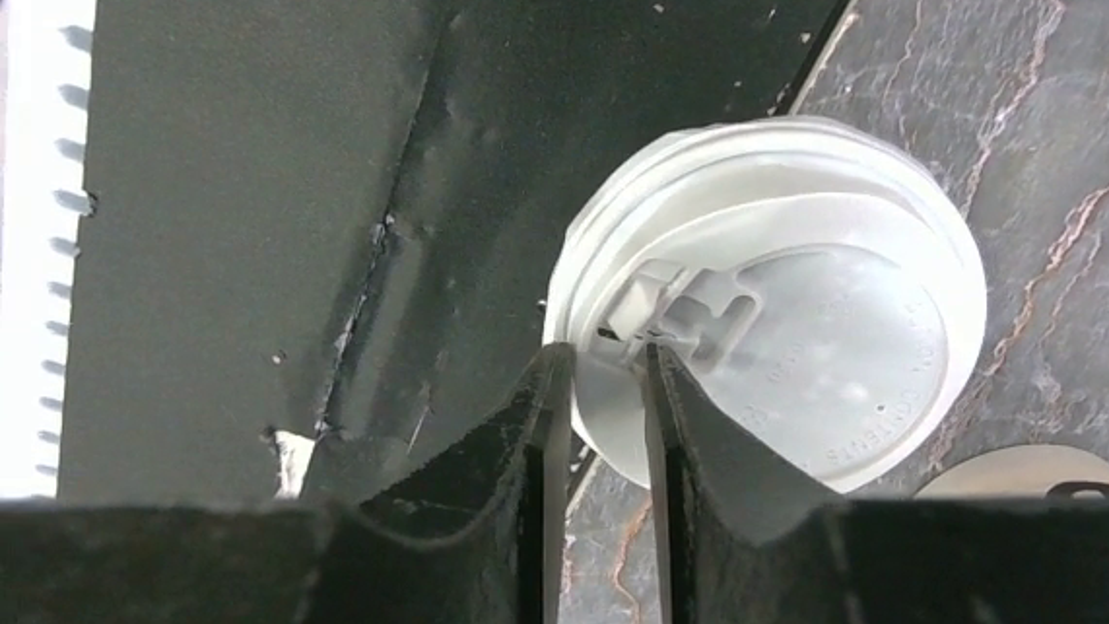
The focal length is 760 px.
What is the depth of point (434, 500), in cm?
7.7
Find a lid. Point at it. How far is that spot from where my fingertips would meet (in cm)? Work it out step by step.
Where the fingertips would meet: pixel (608, 366), depth ≈ 14.9 cm
Lid: pixel (787, 249), depth ≈ 12.6 cm
Ahead = object depth - fingertip depth = 12.6 - 14.9 = -2.3 cm
Right of the fingertips ≈ 3.0 cm
Down from the fingertips ≈ -2.2 cm
Straight-line distance = √(ahead² + right² + down²) = √((-2.3)² + 3.0² + (-2.2)²) = 4.4 cm
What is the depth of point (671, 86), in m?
0.135
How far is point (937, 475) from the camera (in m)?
0.184
